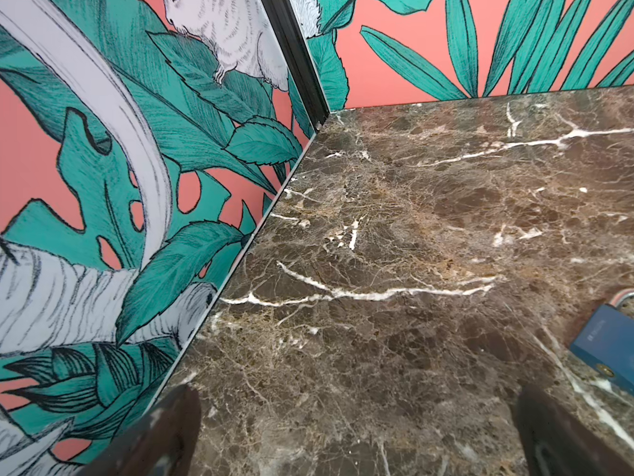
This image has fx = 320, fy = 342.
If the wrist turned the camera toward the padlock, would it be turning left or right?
right
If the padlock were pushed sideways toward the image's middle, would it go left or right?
left
